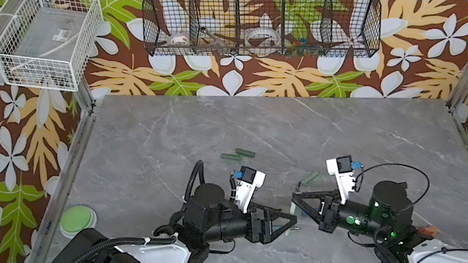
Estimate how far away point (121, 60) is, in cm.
114.2
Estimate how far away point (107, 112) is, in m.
1.23
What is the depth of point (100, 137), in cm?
114.9
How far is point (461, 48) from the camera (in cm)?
110.9
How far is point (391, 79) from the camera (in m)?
1.20
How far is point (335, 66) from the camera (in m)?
1.17
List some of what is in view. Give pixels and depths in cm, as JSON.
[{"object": "white wire basket", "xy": [45, 37], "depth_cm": 87.1}, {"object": "black wire basket", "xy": [196, 16], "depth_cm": 98.7}]
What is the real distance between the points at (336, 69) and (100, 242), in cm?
88.1
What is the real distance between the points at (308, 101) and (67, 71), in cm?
72.4
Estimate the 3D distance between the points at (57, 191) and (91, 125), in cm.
22.7
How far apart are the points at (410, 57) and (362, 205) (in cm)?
60.5
